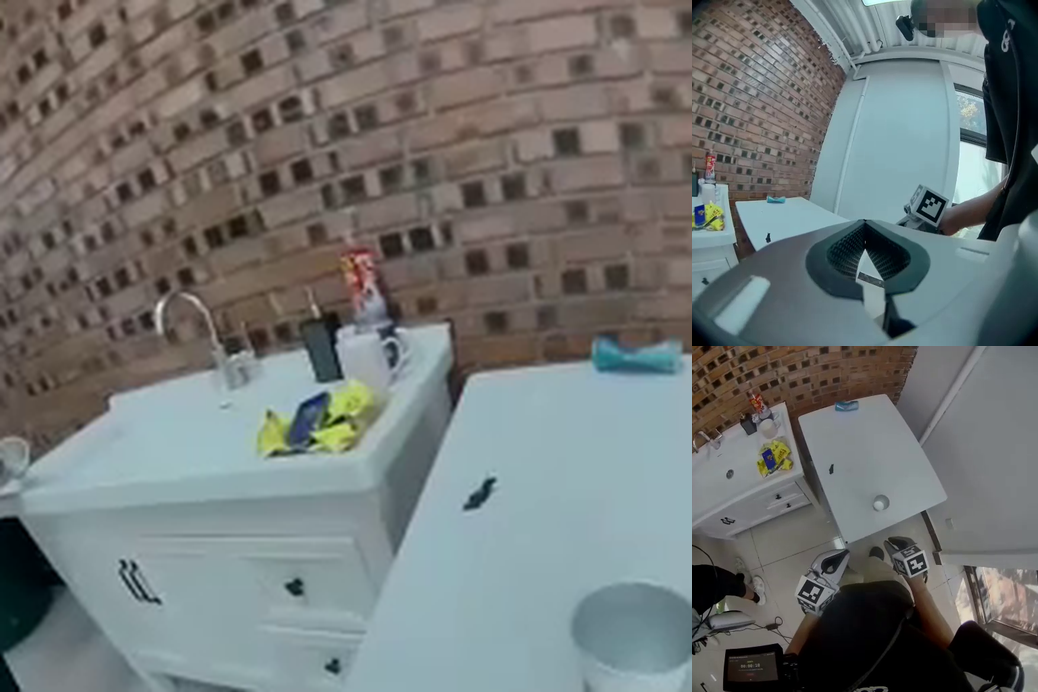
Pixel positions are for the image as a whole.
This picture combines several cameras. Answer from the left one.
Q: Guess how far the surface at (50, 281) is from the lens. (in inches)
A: 54.0
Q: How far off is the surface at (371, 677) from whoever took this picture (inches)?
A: 12.5
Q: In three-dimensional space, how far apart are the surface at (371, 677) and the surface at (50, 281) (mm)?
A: 1435
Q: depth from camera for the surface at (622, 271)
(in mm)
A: 860
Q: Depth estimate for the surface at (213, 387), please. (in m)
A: 1.226
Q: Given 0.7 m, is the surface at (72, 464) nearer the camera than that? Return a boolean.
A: false
